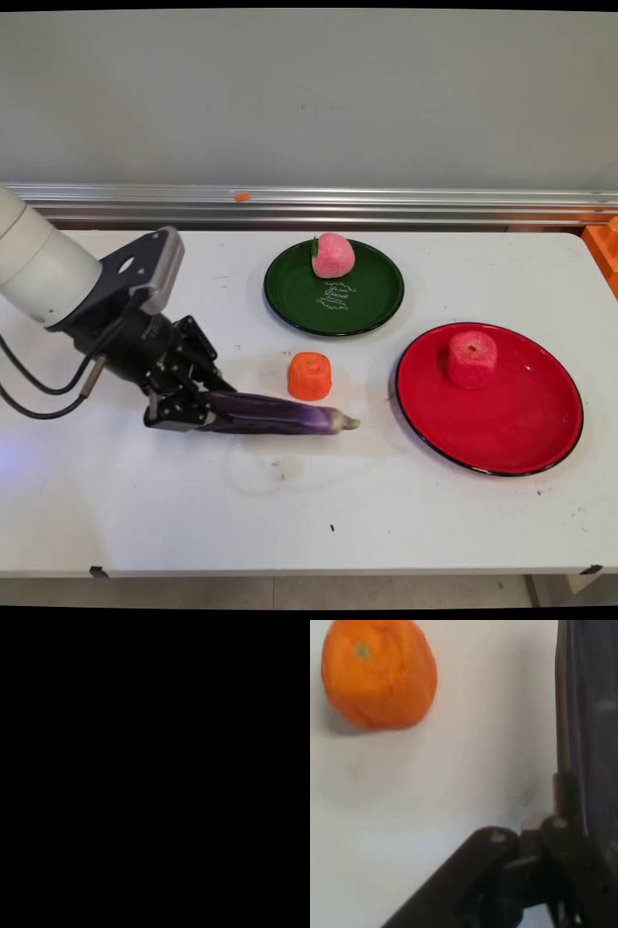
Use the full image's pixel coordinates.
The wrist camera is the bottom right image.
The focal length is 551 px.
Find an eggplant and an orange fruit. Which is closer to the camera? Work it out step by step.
Eggplant: pixel (604, 700), depth ≈ 17.5 cm
Orange fruit: pixel (379, 668), depth ≈ 27.9 cm
Comparison: 17.5 < 27.9
Closer: eggplant
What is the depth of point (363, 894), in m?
0.29
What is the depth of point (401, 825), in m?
0.30
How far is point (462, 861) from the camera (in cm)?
12.2
